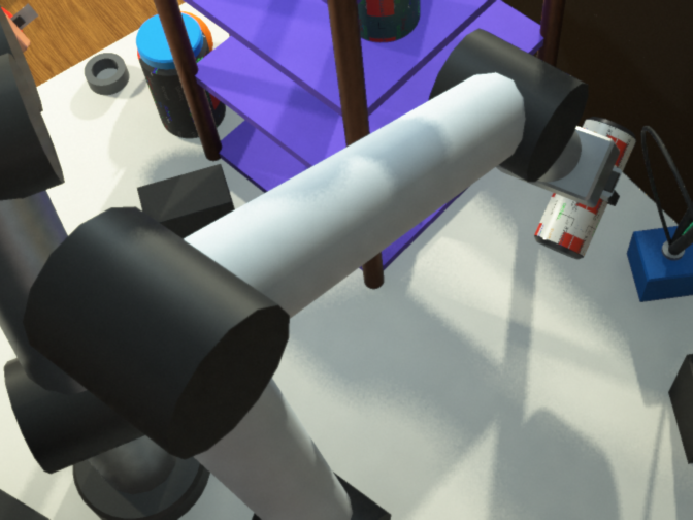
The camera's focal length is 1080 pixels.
Question: What depth does the camera see the point at <213, 29> at? Roughly is fine.
Answer: Approx. 134 centimeters.

Question: how far between the point at <246, 168> and the box at <188, 200>
Roughly is fine.
Answer: Approx. 11 centimeters.

Question: Estimate how far the point at <213, 29> lies from the point at <267, 189> in the physical scene. Roughly is fine.
Answer: Approx. 26 centimeters.

Question: Tell me the distance from the camera to the box at <188, 200>. Roughly is fine.
Answer: Approx. 113 centimeters.

Question: For this image, determine the depth of the point at <182, 195>. Roughly is fine.
Answer: Approx. 114 centimeters.

